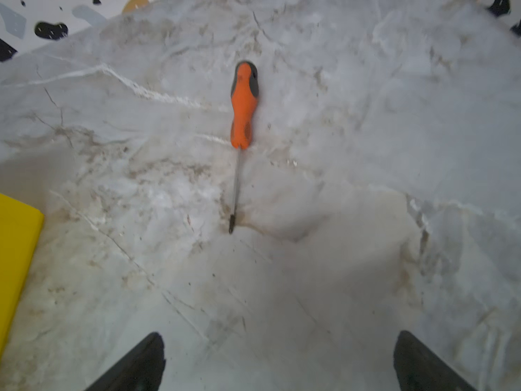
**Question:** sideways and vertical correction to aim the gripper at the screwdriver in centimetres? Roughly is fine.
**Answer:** Left 3 centimetres / up 9 centimetres.

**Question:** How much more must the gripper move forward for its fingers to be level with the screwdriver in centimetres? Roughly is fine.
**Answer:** 18 centimetres.

